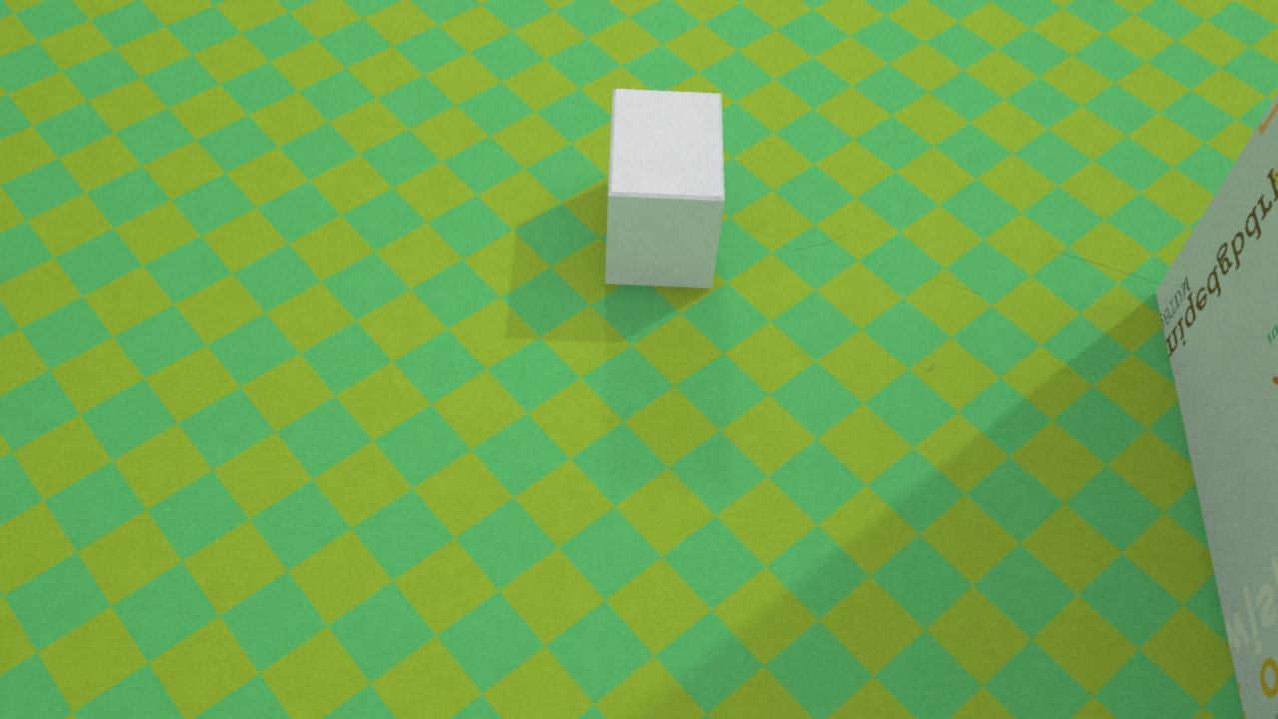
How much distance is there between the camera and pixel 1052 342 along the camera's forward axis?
36.6cm

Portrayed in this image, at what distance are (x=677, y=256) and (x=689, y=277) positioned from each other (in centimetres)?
1.0

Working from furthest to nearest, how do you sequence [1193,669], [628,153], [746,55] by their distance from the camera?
[746,55] → [628,153] → [1193,669]

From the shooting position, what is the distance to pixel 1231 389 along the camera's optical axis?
0.322 metres

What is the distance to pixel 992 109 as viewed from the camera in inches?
16.79

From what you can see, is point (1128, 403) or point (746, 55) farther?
point (746, 55)

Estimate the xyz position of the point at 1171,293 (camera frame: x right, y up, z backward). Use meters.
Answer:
(0.162, 0.020, -0.367)

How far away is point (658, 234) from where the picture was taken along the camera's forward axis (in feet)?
1.156

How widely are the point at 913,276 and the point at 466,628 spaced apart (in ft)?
0.580

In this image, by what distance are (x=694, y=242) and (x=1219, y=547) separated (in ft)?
0.542

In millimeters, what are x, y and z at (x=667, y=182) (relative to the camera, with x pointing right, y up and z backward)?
(8, 50, -342)

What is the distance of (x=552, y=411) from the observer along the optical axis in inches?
13.53

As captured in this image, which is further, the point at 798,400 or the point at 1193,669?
the point at 798,400

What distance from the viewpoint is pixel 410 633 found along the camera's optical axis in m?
0.303

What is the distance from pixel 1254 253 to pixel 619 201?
0.170 meters

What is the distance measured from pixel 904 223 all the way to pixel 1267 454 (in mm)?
134

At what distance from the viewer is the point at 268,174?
15.47 inches

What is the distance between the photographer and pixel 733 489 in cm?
33.1

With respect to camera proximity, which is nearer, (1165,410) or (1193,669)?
(1193,669)

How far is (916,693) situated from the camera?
11.78 inches

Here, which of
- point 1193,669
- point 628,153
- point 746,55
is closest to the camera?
point 1193,669

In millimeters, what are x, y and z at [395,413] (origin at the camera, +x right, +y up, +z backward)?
(-69, -15, -341)

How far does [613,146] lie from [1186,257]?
17.3cm
